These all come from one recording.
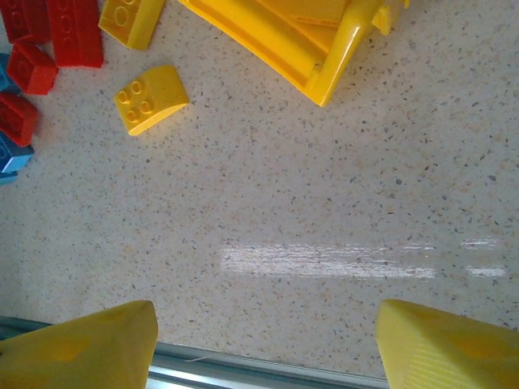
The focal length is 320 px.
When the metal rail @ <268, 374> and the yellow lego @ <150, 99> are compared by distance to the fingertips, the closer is the yellow lego.
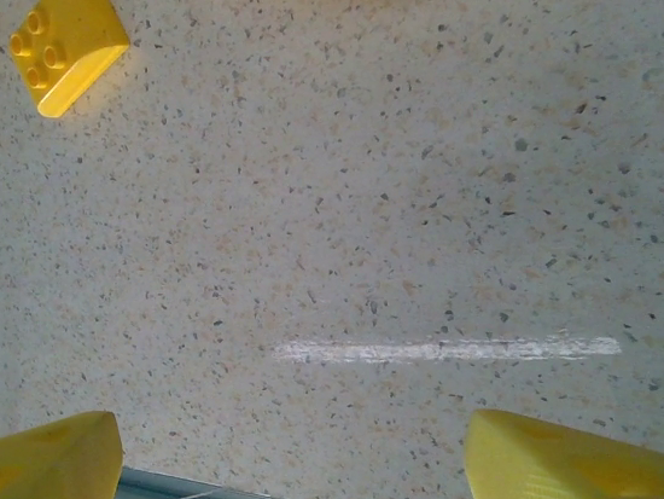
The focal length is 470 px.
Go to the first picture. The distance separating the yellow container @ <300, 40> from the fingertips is 14 centimetres.
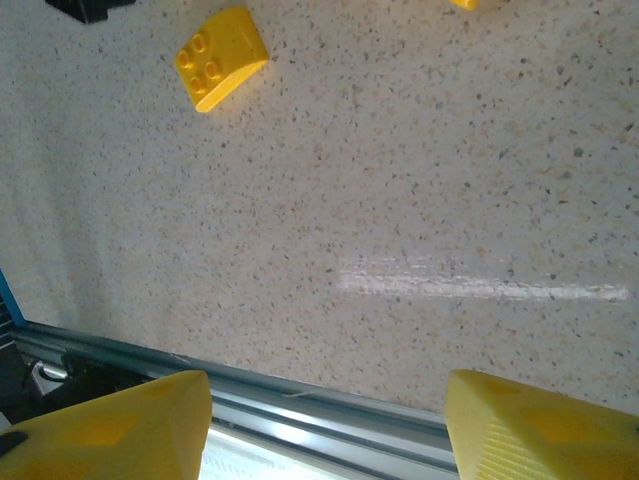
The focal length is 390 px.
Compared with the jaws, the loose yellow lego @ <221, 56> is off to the left.
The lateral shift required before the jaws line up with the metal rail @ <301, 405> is 2 centimetres left.
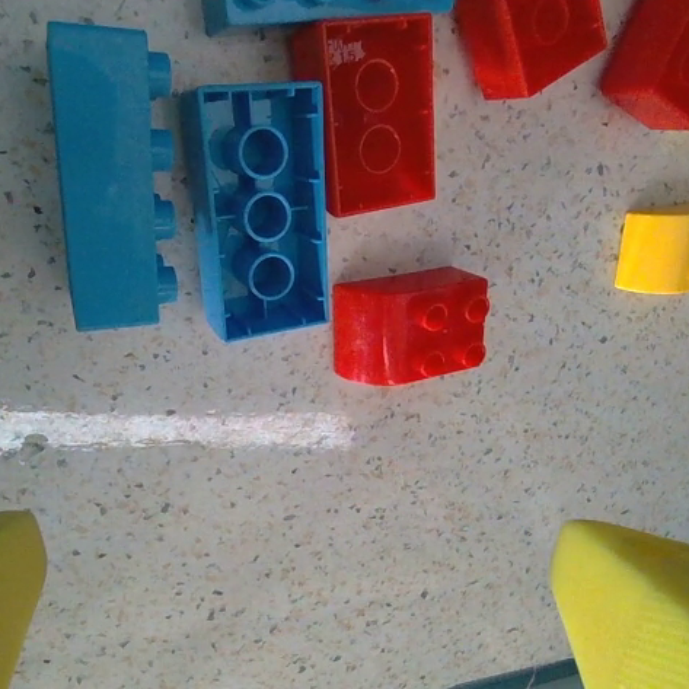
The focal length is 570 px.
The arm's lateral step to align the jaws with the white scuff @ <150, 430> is 5 centimetres left.
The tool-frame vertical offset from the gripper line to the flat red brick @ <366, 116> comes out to 6 centimetres up.
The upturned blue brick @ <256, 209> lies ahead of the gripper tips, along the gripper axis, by 8 centimetres.
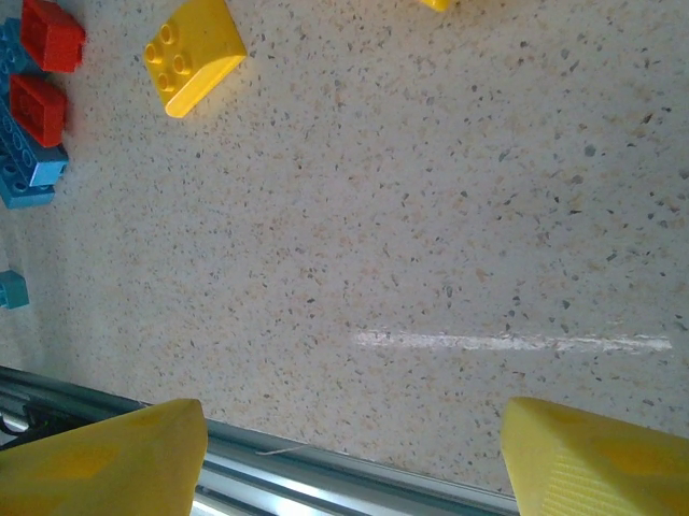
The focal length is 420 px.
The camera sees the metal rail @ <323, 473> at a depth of 27 centimetres.
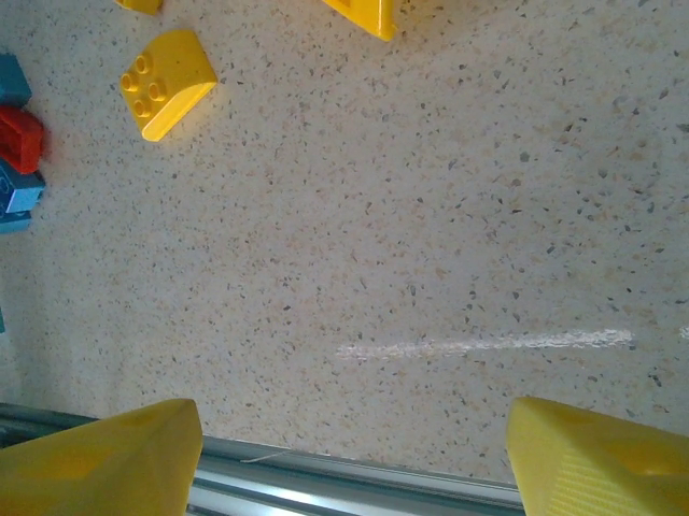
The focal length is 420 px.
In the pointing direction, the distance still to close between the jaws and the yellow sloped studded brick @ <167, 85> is 17 centimetres.
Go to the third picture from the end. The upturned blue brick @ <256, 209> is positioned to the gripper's left.
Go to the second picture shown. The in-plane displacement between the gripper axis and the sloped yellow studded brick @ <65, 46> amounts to 9 centimetres left and 6 centimetres up.
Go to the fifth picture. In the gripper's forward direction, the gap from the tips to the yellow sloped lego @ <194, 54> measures 16 centimetres.
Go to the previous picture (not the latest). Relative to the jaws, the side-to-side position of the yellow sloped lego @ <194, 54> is 8 centimetres left.
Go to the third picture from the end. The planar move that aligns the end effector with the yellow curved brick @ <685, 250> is 15 centimetres right and 0 centimetres up.
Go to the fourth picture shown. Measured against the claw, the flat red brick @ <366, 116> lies right.
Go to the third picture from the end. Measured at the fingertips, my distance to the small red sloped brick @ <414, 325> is 10 centimetres.
